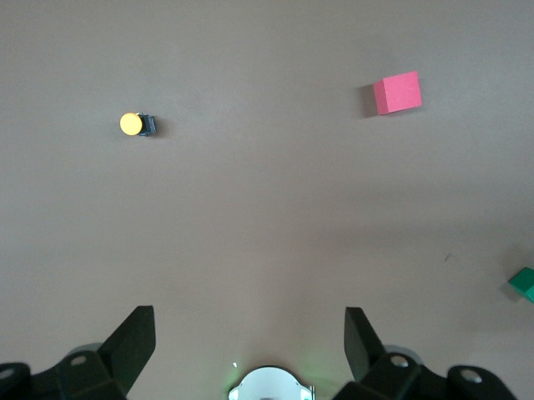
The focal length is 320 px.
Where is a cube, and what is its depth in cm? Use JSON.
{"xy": [397, 92], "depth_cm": 55.7}
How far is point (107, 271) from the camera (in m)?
0.703
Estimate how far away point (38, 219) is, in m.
0.685
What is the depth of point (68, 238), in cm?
69.1
